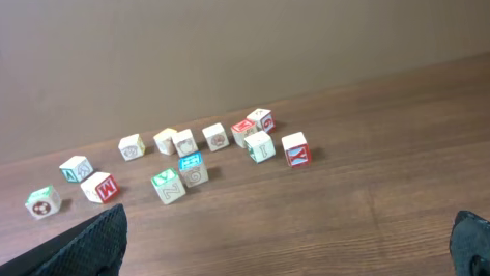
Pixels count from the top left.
Measured along the approach axis, the fingertips are short of the pale wooden red-bordered cube at (295, 145) by 30 centimetres.
